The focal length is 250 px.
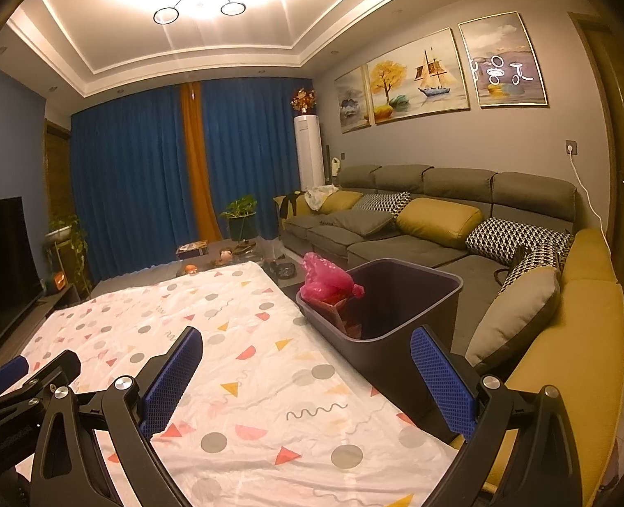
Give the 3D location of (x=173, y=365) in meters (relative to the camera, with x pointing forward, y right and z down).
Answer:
(0.079, -0.052, 0.042)

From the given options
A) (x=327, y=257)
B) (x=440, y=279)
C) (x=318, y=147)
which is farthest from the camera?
(x=318, y=147)

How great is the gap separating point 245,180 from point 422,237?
8.114 ft

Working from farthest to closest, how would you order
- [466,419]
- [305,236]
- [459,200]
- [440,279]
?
1. [305,236]
2. [459,200]
3. [440,279]
4. [466,419]

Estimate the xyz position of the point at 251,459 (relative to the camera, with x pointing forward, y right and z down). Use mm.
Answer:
(192, -61, 211)

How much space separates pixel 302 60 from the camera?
2690mm

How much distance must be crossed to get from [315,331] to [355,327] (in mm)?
85

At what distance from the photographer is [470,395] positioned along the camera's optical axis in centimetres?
6.1

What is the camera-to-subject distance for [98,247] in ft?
8.18

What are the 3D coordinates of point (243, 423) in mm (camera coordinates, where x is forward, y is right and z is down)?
(240, -78, 197)

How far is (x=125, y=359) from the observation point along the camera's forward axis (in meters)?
0.34

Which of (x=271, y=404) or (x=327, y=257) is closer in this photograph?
(x=271, y=404)

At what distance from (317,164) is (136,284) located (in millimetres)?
2759

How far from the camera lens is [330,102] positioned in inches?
120.86

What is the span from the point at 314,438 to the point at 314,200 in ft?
8.95

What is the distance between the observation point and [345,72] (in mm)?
2608

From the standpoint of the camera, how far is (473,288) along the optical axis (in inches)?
36.94

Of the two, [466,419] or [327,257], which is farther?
[327,257]

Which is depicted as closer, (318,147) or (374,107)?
(374,107)

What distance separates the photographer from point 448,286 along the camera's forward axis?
0.39 meters

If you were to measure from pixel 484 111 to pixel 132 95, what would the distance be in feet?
12.87

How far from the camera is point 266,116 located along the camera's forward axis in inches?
125.13

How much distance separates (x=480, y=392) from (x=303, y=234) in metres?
2.35
